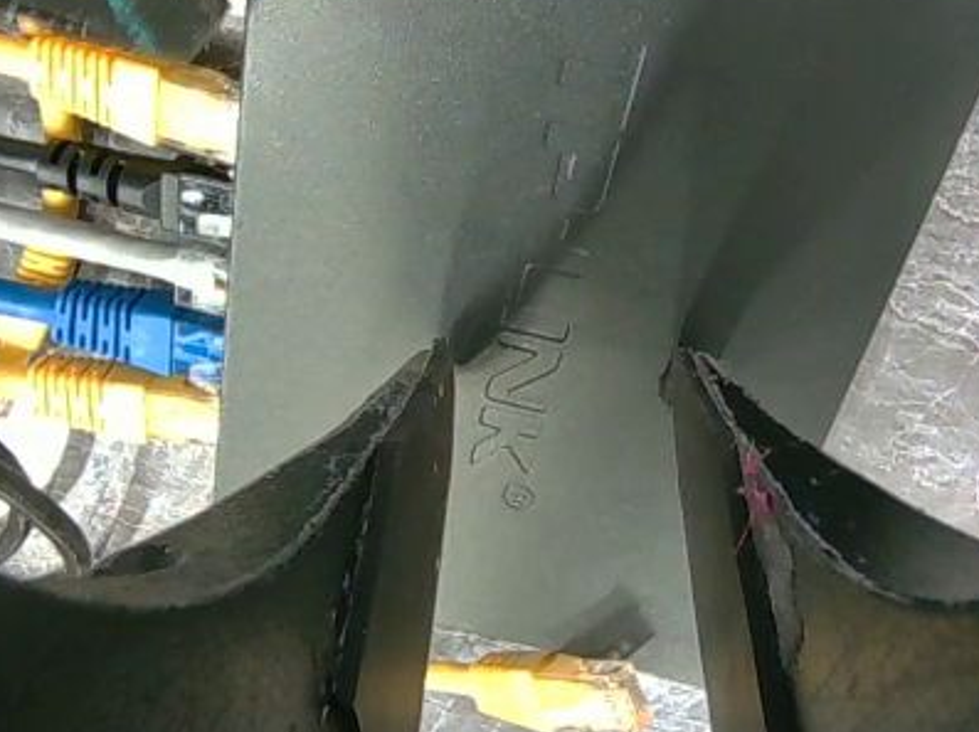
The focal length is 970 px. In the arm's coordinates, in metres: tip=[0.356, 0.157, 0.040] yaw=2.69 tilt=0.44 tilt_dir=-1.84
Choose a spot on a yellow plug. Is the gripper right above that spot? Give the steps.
Yellow plug: at (543, 693)
Going straight down, the gripper lands at: (565, 358)
Offset right in the picture ≈ -0.005 m
Offset up in the picture ≈ -0.075 m
Picture right, in the arm's axes = (cos(yaw), sin(yaw)) = (cos(2.69), sin(2.69)) = (-0.900, 0.436)
Picture up, in the arm's axes = (-sin(yaw), cos(yaw)) = (-0.436, -0.900)
Move = offset right * picture right + offset up * picture up = -0.005 * (-0.900, 0.436) + (-0.075) * (-0.436, -0.900) = (0.037, 0.065) m
Target = tip + move = (0.356, 0.157) + (0.037, 0.065) = (0.393, 0.222) m
Length of the move = sqrt(0.037^2 + 0.065^2) = 0.075 m
Lined up (within 0.02 m)? 0.075 >= 0.02, so no
